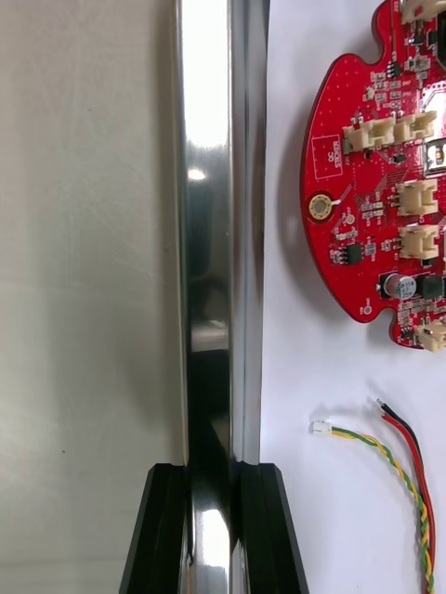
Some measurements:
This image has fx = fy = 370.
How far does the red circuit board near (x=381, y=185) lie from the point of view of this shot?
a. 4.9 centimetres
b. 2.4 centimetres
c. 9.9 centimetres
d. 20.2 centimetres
c
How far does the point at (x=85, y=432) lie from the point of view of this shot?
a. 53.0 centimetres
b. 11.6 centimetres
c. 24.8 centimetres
b
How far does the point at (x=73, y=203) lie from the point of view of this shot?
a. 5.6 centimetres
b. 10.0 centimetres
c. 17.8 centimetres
b
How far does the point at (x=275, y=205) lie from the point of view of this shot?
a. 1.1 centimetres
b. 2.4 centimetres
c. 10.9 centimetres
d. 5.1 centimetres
c
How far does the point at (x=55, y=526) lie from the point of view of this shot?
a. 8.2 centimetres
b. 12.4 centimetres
b
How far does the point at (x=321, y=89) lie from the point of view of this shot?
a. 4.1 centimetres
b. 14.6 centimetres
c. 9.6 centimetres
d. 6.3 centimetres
c
